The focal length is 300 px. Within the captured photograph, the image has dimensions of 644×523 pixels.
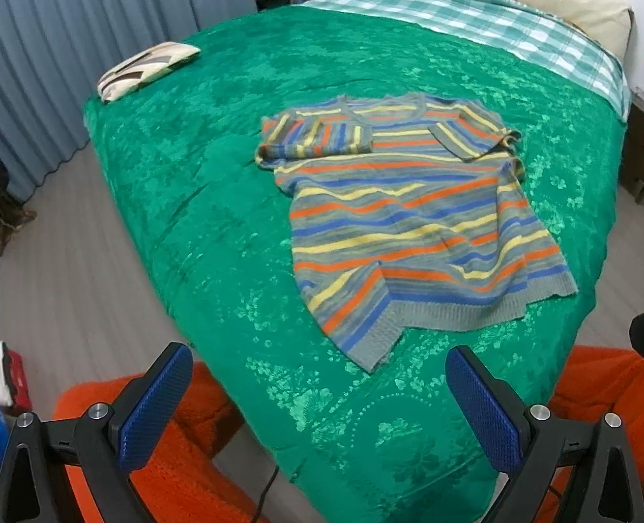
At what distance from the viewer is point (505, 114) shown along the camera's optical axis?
50.7 cm

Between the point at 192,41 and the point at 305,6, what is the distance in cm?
68.3

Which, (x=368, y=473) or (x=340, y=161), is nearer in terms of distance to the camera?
(x=368, y=473)

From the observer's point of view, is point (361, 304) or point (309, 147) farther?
point (309, 147)

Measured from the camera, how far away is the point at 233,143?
0.50 metres

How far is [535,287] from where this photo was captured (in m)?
0.30

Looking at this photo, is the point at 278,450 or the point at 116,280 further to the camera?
the point at 116,280

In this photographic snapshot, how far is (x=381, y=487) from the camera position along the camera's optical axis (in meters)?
0.21

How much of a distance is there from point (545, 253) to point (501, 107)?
40.3 centimetres

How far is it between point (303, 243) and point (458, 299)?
0.19 m

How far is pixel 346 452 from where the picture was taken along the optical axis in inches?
9.32

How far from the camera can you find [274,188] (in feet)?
1.39

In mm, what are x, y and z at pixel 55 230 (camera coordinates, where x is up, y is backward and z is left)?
(163, -1157, 1431)

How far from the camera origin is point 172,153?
505 mm

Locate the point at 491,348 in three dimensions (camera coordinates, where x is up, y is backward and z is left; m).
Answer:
(-0.090, -0.270, -0.175)

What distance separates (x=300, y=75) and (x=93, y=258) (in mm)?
1094

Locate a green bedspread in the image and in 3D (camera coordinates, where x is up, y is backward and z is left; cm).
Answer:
(204, 140), at (23.1, -51.8, 22.4)

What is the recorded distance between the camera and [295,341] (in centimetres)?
30.1
